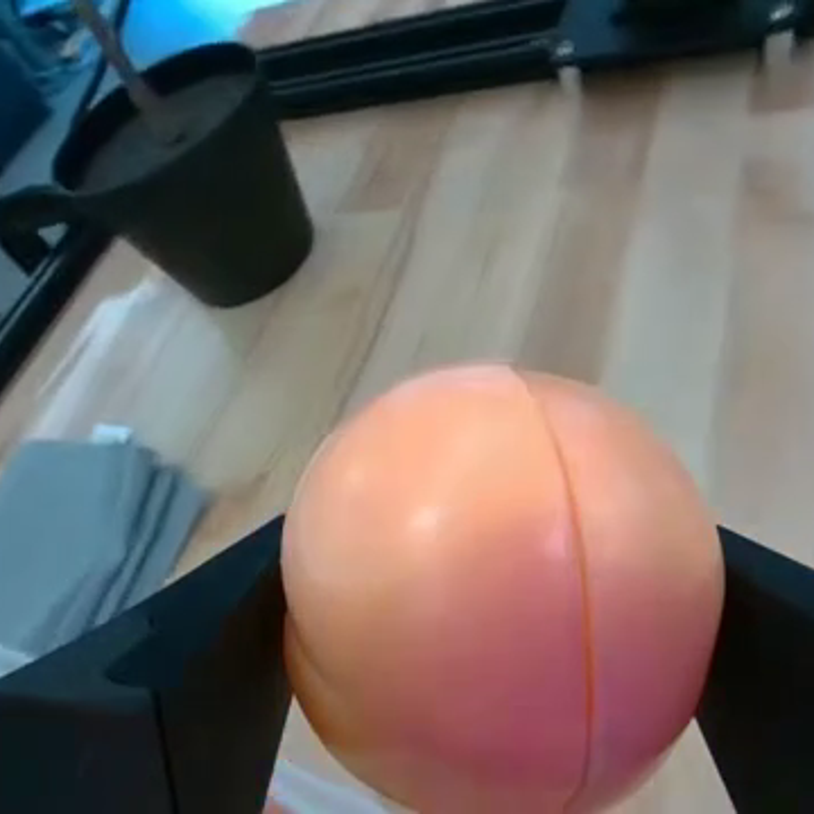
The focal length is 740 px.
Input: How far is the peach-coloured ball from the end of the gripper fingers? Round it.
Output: 4 cm.
